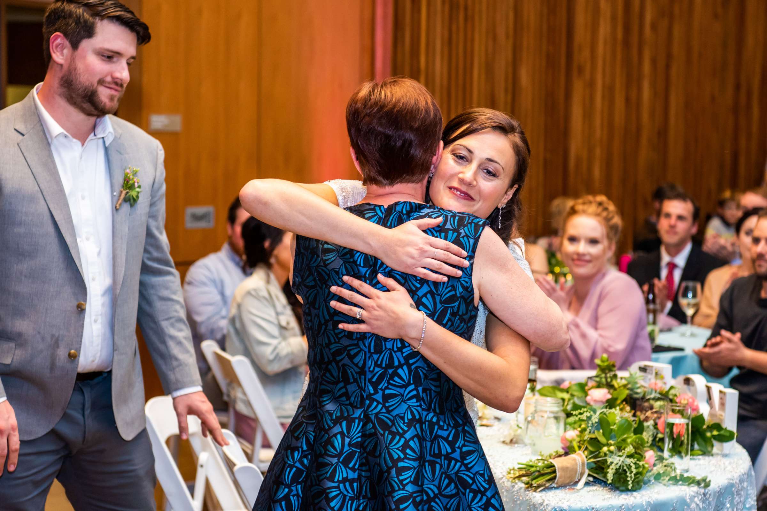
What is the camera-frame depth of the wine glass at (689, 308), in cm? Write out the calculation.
Opposite edges: (689, 280), (689, 336)
True size across the line of sight ≈ 31.7 cm
Apparent size = 336 − 280 = 56 px
Focal length ≈ 810 px
Distance = focal length × true size / apparent size = 810 × 31.7 / 56 = 458.5 cm
